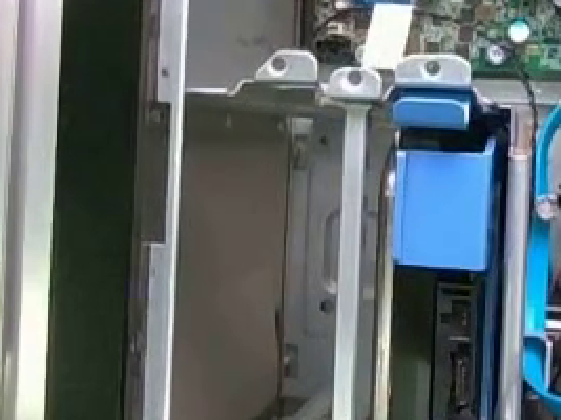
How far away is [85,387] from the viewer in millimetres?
198

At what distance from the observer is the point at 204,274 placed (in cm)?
27.3

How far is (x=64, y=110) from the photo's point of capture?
195 mm

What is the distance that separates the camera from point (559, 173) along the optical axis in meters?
0.319

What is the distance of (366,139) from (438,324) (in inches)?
1.82

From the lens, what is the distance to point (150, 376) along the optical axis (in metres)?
0.200

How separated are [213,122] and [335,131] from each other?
0.302ft

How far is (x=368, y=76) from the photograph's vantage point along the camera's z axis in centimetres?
18.8

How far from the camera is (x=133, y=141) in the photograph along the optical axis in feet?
0.627

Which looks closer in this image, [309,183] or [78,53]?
[78,53]

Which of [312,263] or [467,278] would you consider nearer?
[467,278]

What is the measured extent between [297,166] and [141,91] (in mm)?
170

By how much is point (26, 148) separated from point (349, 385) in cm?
25.3

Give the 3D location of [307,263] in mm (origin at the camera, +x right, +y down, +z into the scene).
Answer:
(13, 22, 359)

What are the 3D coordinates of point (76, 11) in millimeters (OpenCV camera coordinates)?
(-45, -45, 193)

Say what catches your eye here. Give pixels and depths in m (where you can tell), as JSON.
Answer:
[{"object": "disk", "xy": [446, 208], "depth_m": 0.185}, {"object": "flat blue data cable", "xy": [538, 259]}]

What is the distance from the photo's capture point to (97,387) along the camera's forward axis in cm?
19.7

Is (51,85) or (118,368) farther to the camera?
(51,85)
